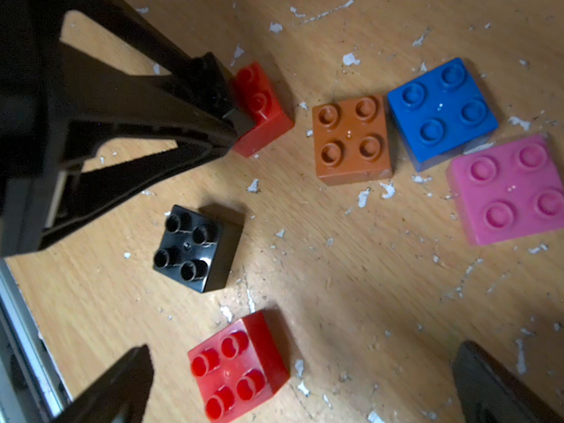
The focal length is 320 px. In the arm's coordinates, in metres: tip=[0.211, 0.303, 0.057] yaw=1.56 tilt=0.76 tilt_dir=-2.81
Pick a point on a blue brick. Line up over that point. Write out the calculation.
Blue brick: at (442, 115)
Spot straight below the gripper: (330, 329)
Offset right in the picture ≈ 0.050 m
Offset up in the picture ≈ 0.081 m
Picture right, in the arm's axes = (cos(yaw), sin(yaw)) = (cos(1.56), sin(1.56)) = (0.011, 1.000)
Picture up, in the arm's axes = (-sin(yaw), cos(yaw)) = (-1.000, 0.011)
Move = offset right * picture right + offset up * picture up = 0.050 * (0.011, 1.000) + 0.081 * (-1.000, 0.011) = (-0.080, 0.051) m
New position = tip + move = (0.211, 0.303) + (-0.080, 0.051) = (0.131, 0.354) m
Length of the move = sqrt((-0.080)^2 + 0.051^2) = 0.095 m
Lined up before moving (within 0.02 m)? 0.095 >= 0.02, so no
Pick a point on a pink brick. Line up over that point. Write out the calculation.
Pink brick: at (505, 180)
Spot straight below the gripper: (330, 329)
Offset right in the picture ≈ 0.068 m
Offset up in the picture ≈ 0.055 m
Picture right, in the arm's axes = (cos(yaw), sin(yaw)) = (cos(1.56), sin(1.56)) = (0.011, 1.000)
Picture up, in the arm's axes = (-sin(yaw), cos(yaw)) = (-1.000, 0.011)
Move = offset right * picture right + offset up * picture up = 0.068 * (0.011, 1.000) + 0.055 * (-1.000, 0.011) = (-0.054, 0.069) m
New position = tip + move = (0.211, 0.303) + (-0.054, 0.069) = (0.157, 0.372) m
Length of the move = sqrt((-0.054)^2 + 0.069^2) = 0.088 m
Lined up before moving (within 0.02 m)? 0.088 >= 0.02, so no
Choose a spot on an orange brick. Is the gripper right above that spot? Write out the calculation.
Orange brick: at (351, 123)
Spot straight below the gripper: (330, 329)
Offset right in the picture ≈ 0.015 m
Offset up in the picture ≈ 0.081 m
Picture right, in the arm's axes = (cos(yaw), sin(yaw)) = (cos(1.56), sin(1.56)) = (0.011, 1.000)
Picture up, in the arm's axes = (-sin(yaw), cos(yaw)) = (-1.000, 0.011)
Move = offset right * picture right + offset up * picture up = 0.015 * (0.011, 1.000) + 0.081 * (-1.000, 0.011) = (-0.081, 0.016) m
New position = tip + move = (0.211, 0.303) + (-0.081, 0.016) = (0.130, 0.319) m
Length of the move = sqrt((-0.081)^2 + 0.016^2) = 0.083 m
Lined up (within 0.02 m)? 0.083 >= 0.02, so no
